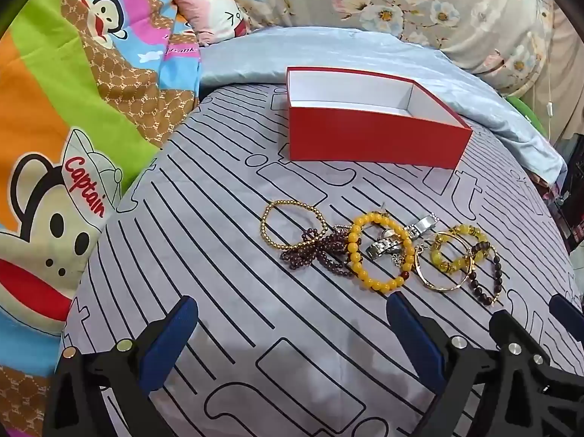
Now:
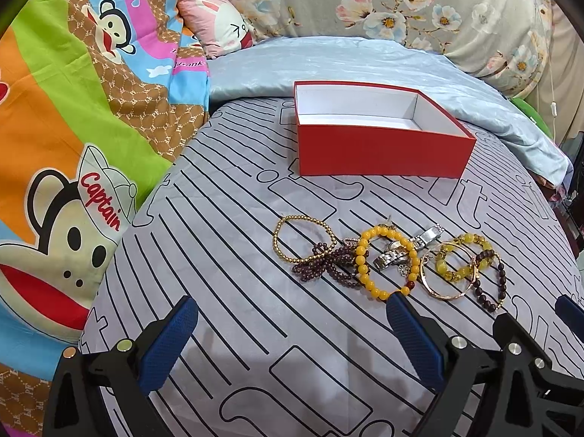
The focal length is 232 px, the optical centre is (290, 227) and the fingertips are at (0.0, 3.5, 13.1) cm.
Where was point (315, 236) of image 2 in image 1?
[305, 222]
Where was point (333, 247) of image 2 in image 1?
[324, 233]
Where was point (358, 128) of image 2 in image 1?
[352, 112]
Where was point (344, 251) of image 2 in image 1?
[335, 238]
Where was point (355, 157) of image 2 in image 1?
[348, 143]
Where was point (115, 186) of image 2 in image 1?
[100, 171]
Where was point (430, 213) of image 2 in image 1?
[425, 202]
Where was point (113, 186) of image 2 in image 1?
[98, 171]
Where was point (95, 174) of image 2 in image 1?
[79, 158]
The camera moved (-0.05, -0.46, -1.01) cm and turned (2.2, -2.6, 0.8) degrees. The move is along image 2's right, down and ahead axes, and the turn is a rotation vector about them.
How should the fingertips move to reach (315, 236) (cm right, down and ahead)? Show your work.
Match in image 1: (305, 222)
Lens distortion: small
With the camera's turn undone = (305, 222) rotated by (-2.2, 2.6, -0.8) degrees = (316, 231)
Shift in y = 231 − 236 = -5 px, too small to triangulate
Depth by eye ≈ 21.2 cm
Right of the camera = (x − centre x) × depth / focal length = (315 − 290) × 21.2 / 232 = 2.3 cm
Down from the camera = (y − centre y) × depth / focal length = (236 − 227) × 21.2 / 232 = 0.8 cm
Offset = (right, down, depth) − fingertips = (2.3, 0.8, 21.2) − (0.0, 3.5, 13.1) = (2.3, -2.7, 8.1) cm
Between the fingers? no
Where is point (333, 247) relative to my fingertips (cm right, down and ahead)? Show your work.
Match in image 1: (324, 233)
Lens distortion: small
With the camera's turn undone = (324, 233) rotated by (-2.2, 2.6, -0.8) degrees = (335, 241)
Shift in y = 241 − 247 = -6 px, too small to triangulate
Depth by eye ≈ 18.7 cm
Right of the camera = (x − centre x) × depth / focal length = (333 − 290) × 18.7 / 232 = 3.5 cm
Down from the camera = (y − centre y) × depth / focal length = (247 − 227) × 18.7 / 232 = 1.6 cm
Offset = (right, down, depth) − fingertips = (3.5, 1.6, 18.7) − (0.0, 3.5, 13.1) = (3.5, -1.9, 5.6) cm
Between the fingers? no
